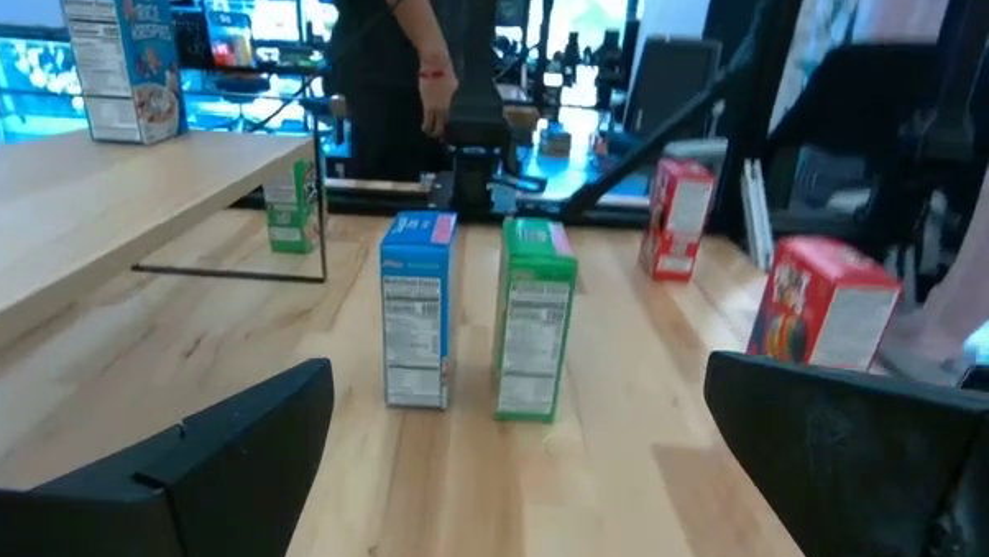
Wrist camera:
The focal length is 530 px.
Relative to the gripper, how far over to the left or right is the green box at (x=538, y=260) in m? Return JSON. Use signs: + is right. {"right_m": 0.032}
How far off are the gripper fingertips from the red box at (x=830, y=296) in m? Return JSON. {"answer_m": 0.312}
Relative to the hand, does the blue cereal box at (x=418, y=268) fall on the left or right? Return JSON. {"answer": "left"}
